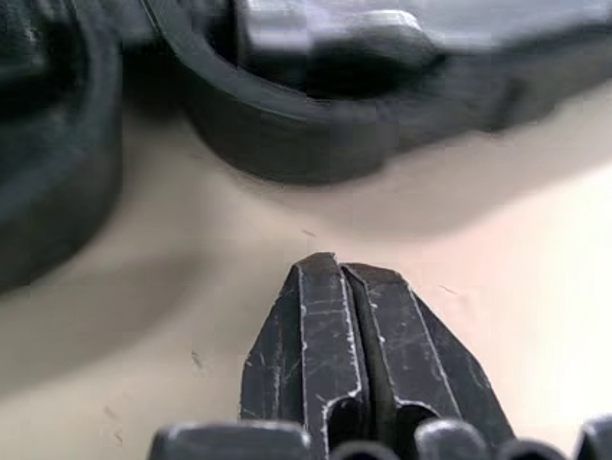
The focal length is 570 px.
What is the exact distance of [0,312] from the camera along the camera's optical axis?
96 millimetres

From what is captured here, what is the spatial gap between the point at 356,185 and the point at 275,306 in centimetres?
4.1

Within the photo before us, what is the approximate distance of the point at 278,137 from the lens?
3.73 inches

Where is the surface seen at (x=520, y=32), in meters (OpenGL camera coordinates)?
(0.041, 0.038, -0.110)

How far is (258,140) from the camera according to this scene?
9.8 centimetres

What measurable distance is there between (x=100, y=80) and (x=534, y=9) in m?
0.084

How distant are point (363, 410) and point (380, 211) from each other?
5.7 cm

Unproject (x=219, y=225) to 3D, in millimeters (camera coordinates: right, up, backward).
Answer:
(-16, 1, -108)

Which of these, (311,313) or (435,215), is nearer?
(311,313)

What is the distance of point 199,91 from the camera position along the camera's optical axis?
95mm

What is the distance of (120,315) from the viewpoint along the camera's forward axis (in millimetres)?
98

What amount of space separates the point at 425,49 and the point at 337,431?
2.95 inches

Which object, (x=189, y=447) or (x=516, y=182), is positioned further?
(x=516, y=182)

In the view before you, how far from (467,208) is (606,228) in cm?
3.0

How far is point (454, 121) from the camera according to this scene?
4.16 inches

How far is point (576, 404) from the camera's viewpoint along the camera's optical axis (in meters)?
0.098

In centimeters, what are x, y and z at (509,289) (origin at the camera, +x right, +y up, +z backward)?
(3.9, -1.1, -10.9)

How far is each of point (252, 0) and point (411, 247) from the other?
55mm

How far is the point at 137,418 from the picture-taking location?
0.292 ft

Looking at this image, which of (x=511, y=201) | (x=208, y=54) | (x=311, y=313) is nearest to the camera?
(x=311, y=313)

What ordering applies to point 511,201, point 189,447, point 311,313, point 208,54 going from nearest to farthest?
point 189,447, point 311,313, point 208,54, point 511,201

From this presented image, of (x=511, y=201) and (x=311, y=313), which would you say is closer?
(x=311, y=313)

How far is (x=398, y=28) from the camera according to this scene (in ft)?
0.358
